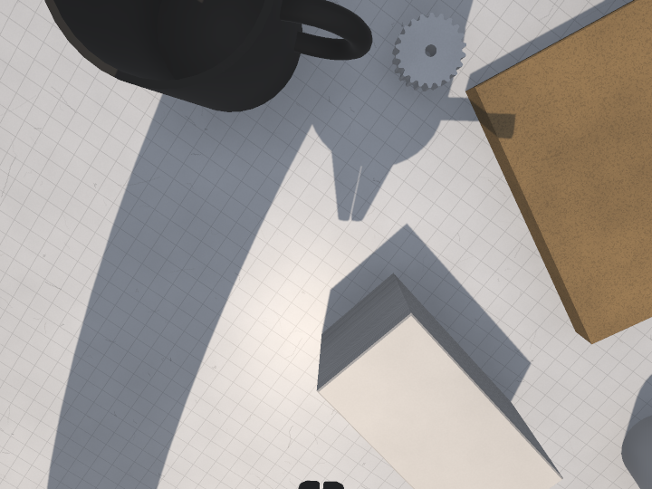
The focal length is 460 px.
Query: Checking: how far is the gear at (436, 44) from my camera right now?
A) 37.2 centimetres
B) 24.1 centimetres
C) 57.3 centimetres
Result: B
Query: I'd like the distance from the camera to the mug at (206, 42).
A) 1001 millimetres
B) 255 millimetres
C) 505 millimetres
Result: B
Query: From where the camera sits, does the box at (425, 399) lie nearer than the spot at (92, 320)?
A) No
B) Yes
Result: B
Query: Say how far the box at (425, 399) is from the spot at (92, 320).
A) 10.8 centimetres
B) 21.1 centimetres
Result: B
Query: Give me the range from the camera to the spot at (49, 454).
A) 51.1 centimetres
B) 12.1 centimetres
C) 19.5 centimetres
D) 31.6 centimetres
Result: D
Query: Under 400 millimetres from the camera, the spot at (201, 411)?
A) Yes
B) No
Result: A
